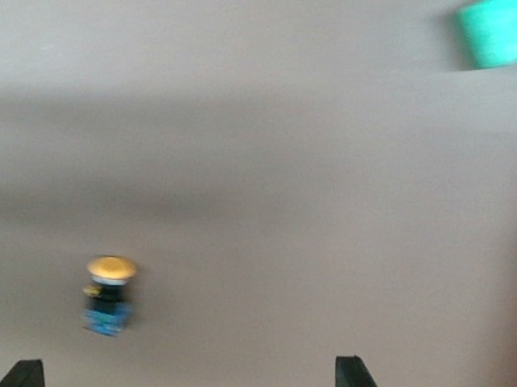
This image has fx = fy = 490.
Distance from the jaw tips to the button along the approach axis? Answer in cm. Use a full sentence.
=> To be level with the button, the gripper must still advance 34.4 cm.
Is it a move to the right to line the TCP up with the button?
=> no
